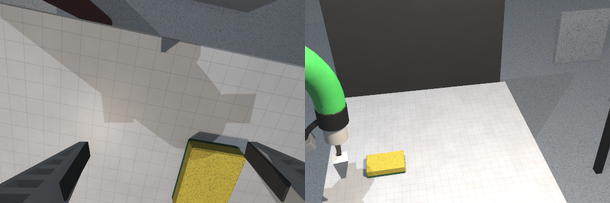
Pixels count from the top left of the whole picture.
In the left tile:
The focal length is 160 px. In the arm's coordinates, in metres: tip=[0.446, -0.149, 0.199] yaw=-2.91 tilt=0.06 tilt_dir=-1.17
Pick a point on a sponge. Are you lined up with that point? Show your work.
Sponge: pixel (206, 178)
Spot straight below the gripper: (159, 99)
Error right in the picture ≈ 0.064 m
Error up in the picture ≈ -0.102 m
Picture right, in the arm's axes = (cos(yaw), sin(yaw)) = (cos(-2.91), sin(-2.91)) = (-0.973, -0.230)
Picture up, in the arm's axes = (-sin(yaw), cos(yaw)) = (0.230, -0.973)
Move = error right · picture right + error up · picture up = 0.064 · (-0.973, -0.230) + (-0.102) · (0.230, -0.973) = (-0.086, 0.085) m
Target = tip + move = (0.446, -0.149) + (-0.086, 0.085) = (0.360, -0.064) m
Length of the move = √((-0.086)² + 0.085²) = 0.121 m
Lined up (within 0.02 m)? 0.121 ≥ 0.02, so no
